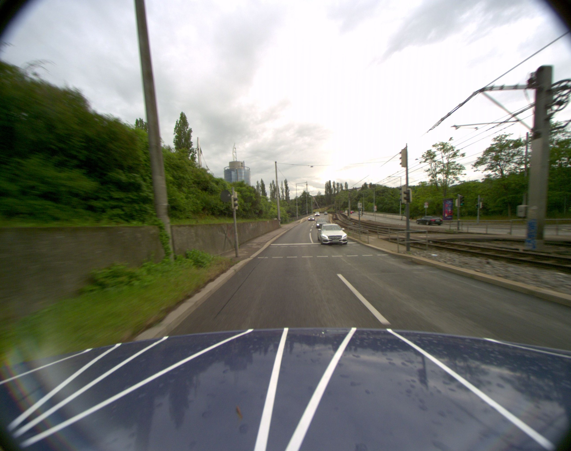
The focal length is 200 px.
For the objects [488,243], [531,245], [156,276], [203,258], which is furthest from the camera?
[488,243]

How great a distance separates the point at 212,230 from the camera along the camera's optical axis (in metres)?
10.0

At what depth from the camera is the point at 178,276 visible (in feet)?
17.3

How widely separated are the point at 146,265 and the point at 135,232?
91 centimetres

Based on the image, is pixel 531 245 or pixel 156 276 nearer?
pixel 156 276

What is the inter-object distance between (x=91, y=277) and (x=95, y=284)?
0.66 ft

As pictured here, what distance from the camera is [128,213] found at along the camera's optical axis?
6.56m

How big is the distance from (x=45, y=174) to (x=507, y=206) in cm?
5073

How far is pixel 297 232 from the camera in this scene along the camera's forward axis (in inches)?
1085

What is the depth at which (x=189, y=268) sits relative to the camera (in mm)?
6662

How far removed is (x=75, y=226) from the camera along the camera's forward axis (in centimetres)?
500

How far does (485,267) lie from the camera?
6.56 m

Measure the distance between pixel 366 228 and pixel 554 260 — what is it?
22.4 m

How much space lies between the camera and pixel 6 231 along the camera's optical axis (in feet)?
10.3

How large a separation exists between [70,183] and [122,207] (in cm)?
187

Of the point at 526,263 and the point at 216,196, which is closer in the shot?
the point at 526,263

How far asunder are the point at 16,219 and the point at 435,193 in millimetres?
52112

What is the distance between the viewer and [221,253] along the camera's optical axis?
10689 millimetres

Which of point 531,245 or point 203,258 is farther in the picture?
point 531,245

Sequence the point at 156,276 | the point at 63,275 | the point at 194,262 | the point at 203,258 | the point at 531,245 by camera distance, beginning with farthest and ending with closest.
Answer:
the point at 531,245 → the point at 203,258 → the point at 194,262 → the point at 156,276 → the point at 63,275

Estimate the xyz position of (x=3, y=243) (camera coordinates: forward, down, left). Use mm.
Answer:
(2729, 215, 3851)

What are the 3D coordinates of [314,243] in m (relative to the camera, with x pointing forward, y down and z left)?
(16.61, 1.28, -2.29)

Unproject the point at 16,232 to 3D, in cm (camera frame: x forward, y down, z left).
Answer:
(348, 8, 470)
